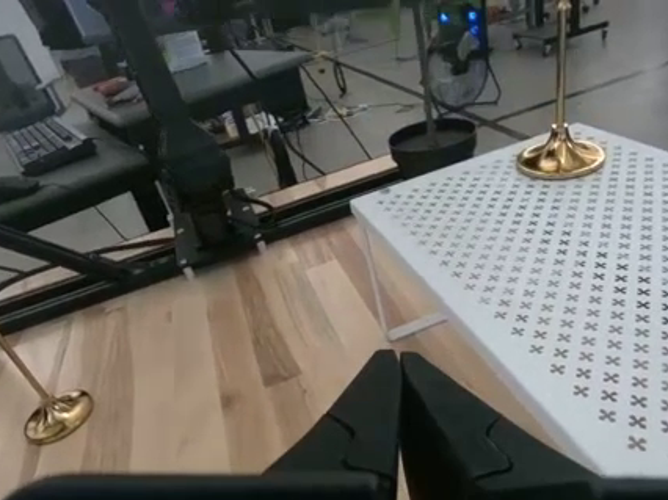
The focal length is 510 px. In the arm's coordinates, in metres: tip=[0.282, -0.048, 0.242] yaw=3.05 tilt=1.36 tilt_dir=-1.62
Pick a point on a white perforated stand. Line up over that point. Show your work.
White perforated stand: at (637, 282)
Spot straight below the gripper: below the image
Gap right in the image ≈ 0.128 m
Gap up in the image ≈ 0.152 m
Image right, in the arm's axes = (cos(yaw), sin(yaw)) = (cos(3.05), sin(3.05)) = (-0.996, 0.091)
Image up, in the arm's axes = (-sin(yaw), cos(yaw)) = (-0.091, -0.996)
Move = gap right · image right + gap up · image up = 0.128 · (-0.996, 0.091) + 0.152 · (-0.091, -0.996) = (-0.141, -0.140) m
Target = tip + move = (0.282, -0.048) + (-0.141, -0.140) = (0.141, -0.188) m
Distance to move = √((-0.141)² + (-0.140)²) = 0.199 m
Lined up before the move (within 0.02 m)? 0.199 ≥ 0.02, so no
